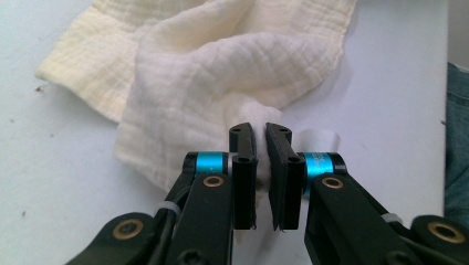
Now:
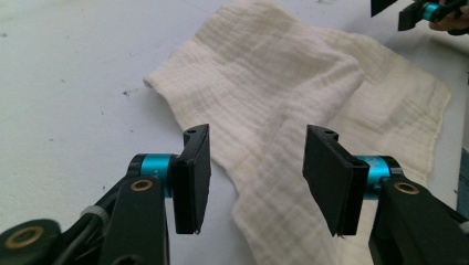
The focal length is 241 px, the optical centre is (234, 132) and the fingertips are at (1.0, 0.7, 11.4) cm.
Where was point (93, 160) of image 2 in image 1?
[7, 183]
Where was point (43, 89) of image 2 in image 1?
out of view
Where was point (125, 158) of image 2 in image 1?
[49, 170]
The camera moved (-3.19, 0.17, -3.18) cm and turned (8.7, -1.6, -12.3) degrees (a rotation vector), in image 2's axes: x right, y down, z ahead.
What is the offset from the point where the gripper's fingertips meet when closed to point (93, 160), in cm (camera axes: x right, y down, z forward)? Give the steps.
Match in image 1: (7, 183)
Lens distortion: small
Without the rotation = (7, 183) rotated by (-8.7, 1.6, 12.3) degrees = (4, 171)
Shift in x = 4 - 93 = -89 px
Pixels from centre = 4 - 234 = -230 px
Depth = (focal length * move right - pixels from centre * move ahead) / shift = (241 * (-3.19) - (-230) * (-3.18)) / (-89) = (-768.79 - 731.4) / (-89) = -1500.19 / (-89) = 16.9 cm
Right of the camera = (x - centre x) * depth / focal length = (93 - 234) * 16.9 / 241 = -9.9 cm
Down from the camera = (y - centre y) * depth / focal length = (160 - 132) * 16.9 / 241 = 2.0 cm
Offset = (right, down, depth) - fingertips = (-9.9, 2.0, 16.9) - (1.0, 0.7, 11.4) = (-10.9, 1.3, 5.5) cm
Would closing now pinch that exact spot? no
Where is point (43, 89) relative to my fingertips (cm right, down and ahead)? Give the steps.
Match in image 1: out of view, so can't triangulate
Depth by eye ≈ 20.2 cm
Right of the camera ≈ -16.2 cm
Down from the camera ≈ -3.6 cm
Offset = (right, down, depth) - fingertips = (-16.2, -3.6, 20.2) - (1.0, 0.7, 11.4) = (-17.2, -4.3, 8.8) cm
Would closing now pinch that exact spot? no
